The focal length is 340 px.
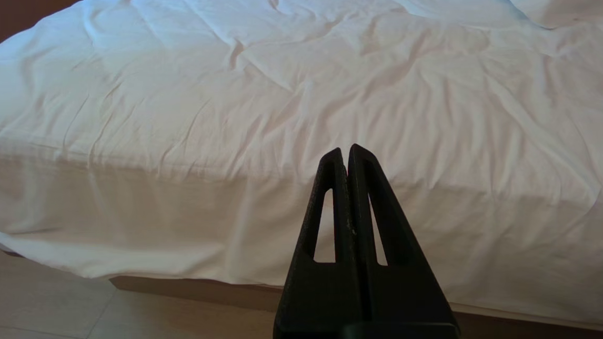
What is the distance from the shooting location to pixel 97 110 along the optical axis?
1.669 feet

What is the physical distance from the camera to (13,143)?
1.681 ft

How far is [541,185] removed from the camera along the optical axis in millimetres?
378

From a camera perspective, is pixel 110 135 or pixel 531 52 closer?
pixel 110 135

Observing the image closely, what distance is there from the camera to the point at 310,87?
20.09 inches

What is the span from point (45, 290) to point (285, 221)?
33.26 inches

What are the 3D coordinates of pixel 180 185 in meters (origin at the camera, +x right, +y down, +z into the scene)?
(-0.163, 0.021, 0.467)

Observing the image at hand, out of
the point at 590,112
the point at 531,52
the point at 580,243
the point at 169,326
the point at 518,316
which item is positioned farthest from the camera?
the point at 169,326

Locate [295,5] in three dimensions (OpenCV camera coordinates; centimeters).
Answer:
(-1.2, -37.2, 77.6)

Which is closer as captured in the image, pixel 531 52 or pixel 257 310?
pixel 531 52

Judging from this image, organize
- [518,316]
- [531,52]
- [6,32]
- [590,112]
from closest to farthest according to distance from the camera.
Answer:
[590,112], [518,316], [531,52], [6,32]

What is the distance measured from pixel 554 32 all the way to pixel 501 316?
50.2cm

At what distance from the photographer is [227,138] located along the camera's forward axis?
17.93 inches

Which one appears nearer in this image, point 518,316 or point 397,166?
point 397,166

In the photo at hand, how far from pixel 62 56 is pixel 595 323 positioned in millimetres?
955

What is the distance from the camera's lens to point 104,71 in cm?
57.7

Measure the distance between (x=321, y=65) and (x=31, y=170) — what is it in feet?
1.544

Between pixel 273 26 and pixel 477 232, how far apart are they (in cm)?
53.9

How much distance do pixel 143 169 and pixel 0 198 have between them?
0.324 m

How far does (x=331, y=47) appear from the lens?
1.985ft

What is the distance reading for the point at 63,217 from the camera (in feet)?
1.907

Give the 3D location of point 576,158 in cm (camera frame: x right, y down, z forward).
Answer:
(32.4, -1.3, 38.6)

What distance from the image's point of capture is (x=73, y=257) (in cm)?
61.6
